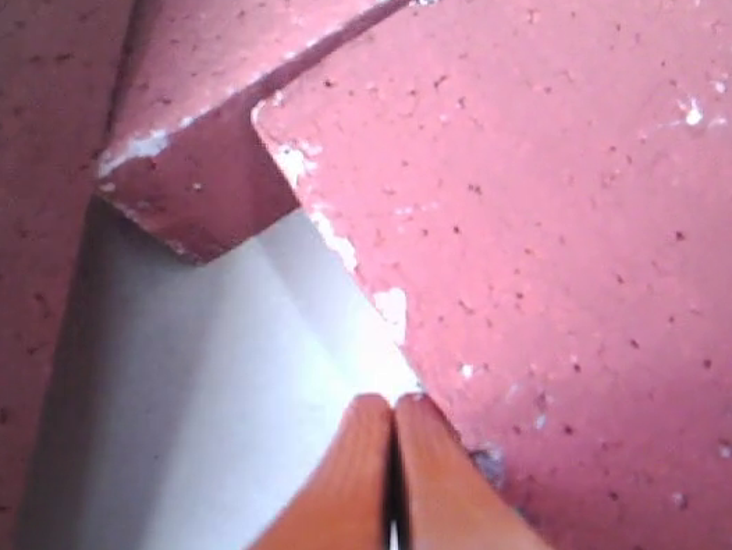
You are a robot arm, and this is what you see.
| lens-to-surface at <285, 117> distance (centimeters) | 12.6 |
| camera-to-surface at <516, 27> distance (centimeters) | 12.2 |
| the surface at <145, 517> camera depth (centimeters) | 15.4 |
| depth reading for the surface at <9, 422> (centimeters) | 11.4 |
